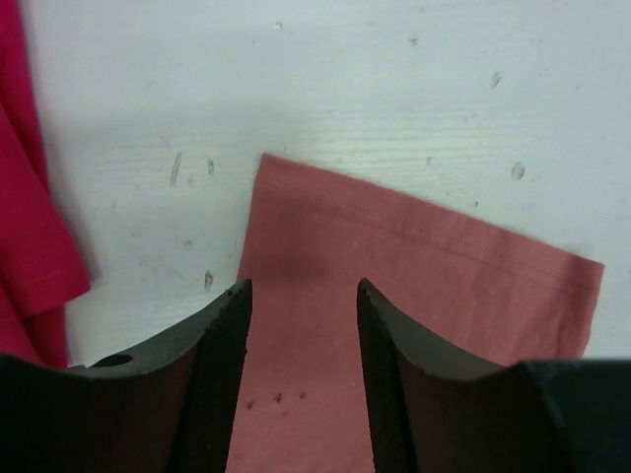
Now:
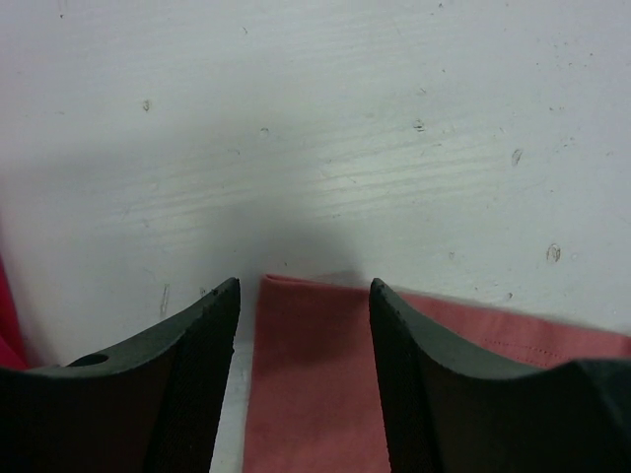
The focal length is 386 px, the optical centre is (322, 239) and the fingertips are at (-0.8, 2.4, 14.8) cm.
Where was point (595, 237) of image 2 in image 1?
[557, 163]
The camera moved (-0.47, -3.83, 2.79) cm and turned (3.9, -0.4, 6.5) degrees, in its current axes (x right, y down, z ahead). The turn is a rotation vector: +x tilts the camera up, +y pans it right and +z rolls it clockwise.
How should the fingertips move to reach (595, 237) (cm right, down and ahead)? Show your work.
Same point in image 1: (557, 163)
Lens distortion: small
Without the rotation = (557, 163) rotated by (-3.9, 0.4, -6.5) degrees = (549, 164)
Disparity in y = 164 - 237 = -73 px
Pixels from centre = 164 - 239 = -75 px
Depth = (focal length * move down - pixels from centre * move ahead) / disparity = (386 * (-3.83) - (-75) * 2.79) / (-73) = (-1478.38 - (-209.25)) / (-73) = -1269.13 / (-73) = 17.4 cm
Right of the camera ≈ 12.5 cm
Down from the camera ≈ -0.1 cm
Offset = (right, down, depth) - fingertips = (12.5, -0.1, 17.4) - (-0.8, 2.4, 14.8) = (13.3, -2.5, 2.6) cm
Between the fingers? no
